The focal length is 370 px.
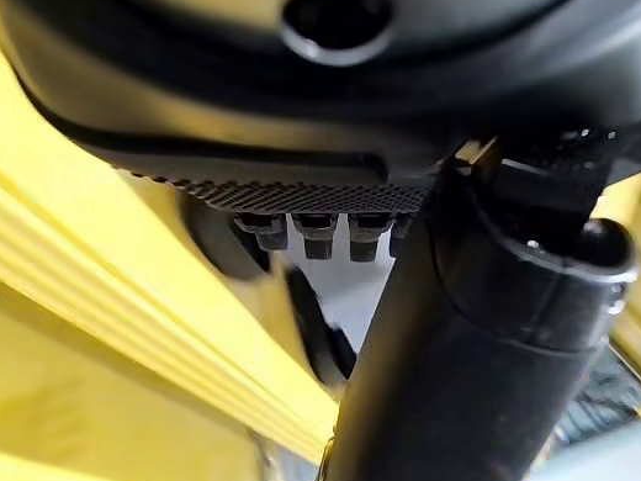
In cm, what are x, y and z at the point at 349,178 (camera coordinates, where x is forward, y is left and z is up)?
(6.6, -0.5, 1.1)

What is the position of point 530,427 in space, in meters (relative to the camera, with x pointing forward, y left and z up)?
(0.066, -0.040, -0.036)

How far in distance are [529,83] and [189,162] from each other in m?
0.053

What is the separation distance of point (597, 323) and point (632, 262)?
12 mm

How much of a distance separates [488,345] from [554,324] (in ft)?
0.036

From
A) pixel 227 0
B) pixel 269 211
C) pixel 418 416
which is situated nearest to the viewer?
pixel 227 0

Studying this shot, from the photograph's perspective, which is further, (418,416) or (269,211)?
(269,211)

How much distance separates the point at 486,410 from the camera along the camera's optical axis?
0.218 feet

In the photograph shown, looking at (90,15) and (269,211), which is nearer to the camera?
(90,15)

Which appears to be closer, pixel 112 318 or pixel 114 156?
pixel 114 156

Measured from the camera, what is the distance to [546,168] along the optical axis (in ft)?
0.192

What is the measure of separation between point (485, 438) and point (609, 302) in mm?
34

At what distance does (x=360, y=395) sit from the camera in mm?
78

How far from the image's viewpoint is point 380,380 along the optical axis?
0.239 feet

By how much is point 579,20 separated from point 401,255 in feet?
0.139

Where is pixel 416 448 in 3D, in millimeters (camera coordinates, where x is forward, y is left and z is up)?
(73, -20, -43)

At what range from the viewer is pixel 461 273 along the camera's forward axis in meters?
0.061

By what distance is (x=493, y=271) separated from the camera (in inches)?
2.29

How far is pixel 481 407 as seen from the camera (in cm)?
6.7

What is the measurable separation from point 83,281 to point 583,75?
0.309m

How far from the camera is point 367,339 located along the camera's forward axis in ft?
0.258

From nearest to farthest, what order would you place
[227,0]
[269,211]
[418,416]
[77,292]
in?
[227,0] < [418,416] < [269,211] < [77,292]

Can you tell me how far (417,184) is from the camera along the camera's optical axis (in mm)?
73
